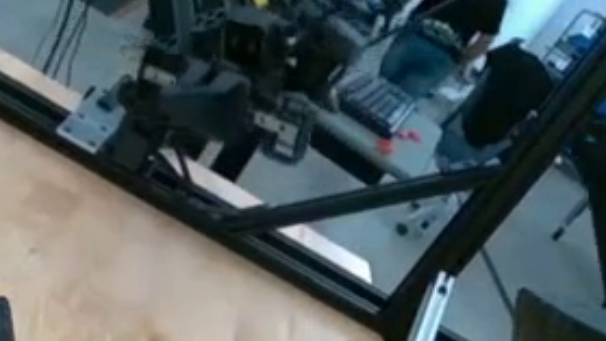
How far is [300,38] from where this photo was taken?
66.8cm

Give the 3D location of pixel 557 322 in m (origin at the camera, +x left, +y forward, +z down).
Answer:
(-0.034, 0.101, 0.021)

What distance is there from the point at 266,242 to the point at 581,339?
73.3cm

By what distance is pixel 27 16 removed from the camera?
3290 mm

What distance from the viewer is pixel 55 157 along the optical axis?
735mm

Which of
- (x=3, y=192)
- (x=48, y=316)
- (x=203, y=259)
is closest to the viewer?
(x=48, y=316)

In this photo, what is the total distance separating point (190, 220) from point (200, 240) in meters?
0.03

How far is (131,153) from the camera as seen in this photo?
0.77 meters

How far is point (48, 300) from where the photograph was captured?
53.7cm

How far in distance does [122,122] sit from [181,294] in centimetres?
23.5

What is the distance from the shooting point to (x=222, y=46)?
25.63 inches

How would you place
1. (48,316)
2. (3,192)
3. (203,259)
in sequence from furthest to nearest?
1. (203,259)
2. (3,192)
3. (48,316)

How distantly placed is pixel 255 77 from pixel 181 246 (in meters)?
0.21

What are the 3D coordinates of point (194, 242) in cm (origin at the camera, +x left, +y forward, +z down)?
(12.0, 75.6, 7.8)

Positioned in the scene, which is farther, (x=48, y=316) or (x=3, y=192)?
(x=3, y=192)

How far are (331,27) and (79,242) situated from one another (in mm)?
307

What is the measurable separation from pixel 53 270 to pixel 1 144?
0.19 metres

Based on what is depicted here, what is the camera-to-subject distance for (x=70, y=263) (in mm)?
593

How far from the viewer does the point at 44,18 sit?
11.132ft

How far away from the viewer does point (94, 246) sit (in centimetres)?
63.7

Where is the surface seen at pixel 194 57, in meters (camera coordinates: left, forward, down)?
(0.108, 0.681, -0.110)

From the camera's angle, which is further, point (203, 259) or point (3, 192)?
point (203, 259)
